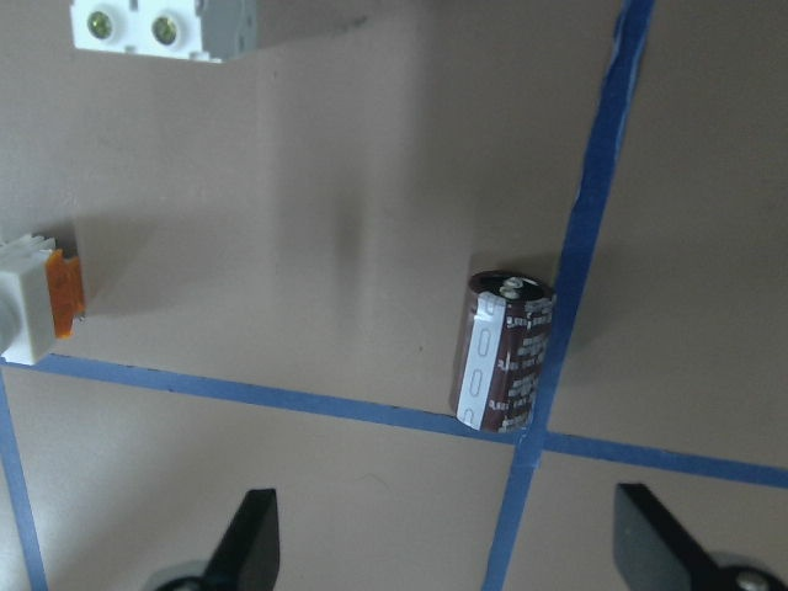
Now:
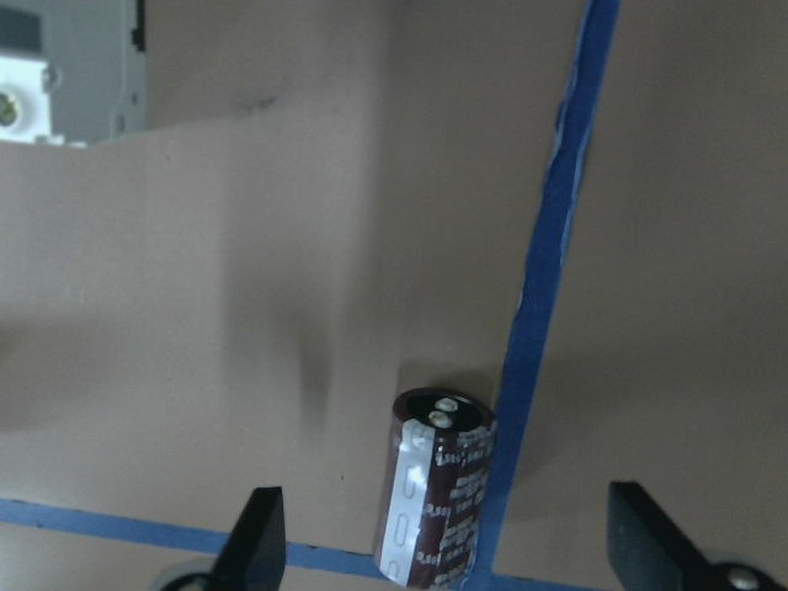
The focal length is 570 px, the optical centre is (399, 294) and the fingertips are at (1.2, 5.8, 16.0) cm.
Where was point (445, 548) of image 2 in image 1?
[512, 397]
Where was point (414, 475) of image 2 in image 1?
[487, 337]
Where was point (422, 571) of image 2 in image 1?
[493, 416]
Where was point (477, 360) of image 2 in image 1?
[538, 246]
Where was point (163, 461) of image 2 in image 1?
[272, 336]
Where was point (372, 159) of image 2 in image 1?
[450, 70]
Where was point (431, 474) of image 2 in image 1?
[502, 334]
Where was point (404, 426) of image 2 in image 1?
[479, 296]
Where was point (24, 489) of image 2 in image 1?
[157, 359]
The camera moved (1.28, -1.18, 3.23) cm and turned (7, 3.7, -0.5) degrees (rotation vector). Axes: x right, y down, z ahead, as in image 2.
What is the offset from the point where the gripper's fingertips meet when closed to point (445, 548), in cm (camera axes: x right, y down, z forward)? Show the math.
Same point in image 1: (512, 397)
Lens distortion: small
Without the rotation = (512, 397) rotated by (-7, -3.7, 0.5) degrees = (476, 470)
Disparity in y = 470 − 548 = -78 px
Pixels from centre = 470 − 294 = 176 px
Depth = (focal length × move down − pixels from centre × move ahead) / disparity = (570 × (-1.18) − 176 × 3.23) / (-78) = (-672.6 − 568.48) / (-78) = -1241.08 / (-78) = 15.9 cm
Right of the camera = (x − centre x) × depth / focal length = (445 − 399) × 15.9 / 570 = 1.3 cm
Down from the camera = (y − centre y) × depth / focal length = (548 − 294) × 15.9 / 570 = 7.1 cm
Offset = (right, down, depth) − fingertips = (1.3, 7.1, 15.9) − (1.2, 5.8, 16.0) = (0.1, 1.3, -0.1) cm
If I closed now, would that point be between the fingertips? maybe
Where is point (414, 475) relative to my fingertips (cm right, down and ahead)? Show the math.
Same point in image 1: (487, 337)
Lens distortion: small
Without the rotation = (487, 337) rotated by (-7, -3.7, 0.5) degrees = (450, 408)
Disparity in y = 408 − 475 = -67 px
Pixels from centre = 408 − 294 = 114 px
Depth = (focal length × move down − pixels from centre × move ahead) / disparity = (570 × (-1.18) − 114 × 3.23) / (-67) = (-672.6 − 368.22) / (-67) = -1040.82 / (-67) = 15.5 cm
Right of the camera = (x − centre x) × depth / focal length = (414 − 399) × 15.5 / 570 = 0.4 cm
Down from the camera = (y − centre y) × depth / focal length = (475 − 294) × 15.5 / 570 = 4.9 cm
Offset = (right, down, depth) − fingertips = (0.4, 4.9, 15.5) − (1.2, 5.8, 16.0) = (-0.8, -0.9, -0.5) cm
If I closed now, would that point be between the fingertips? yes
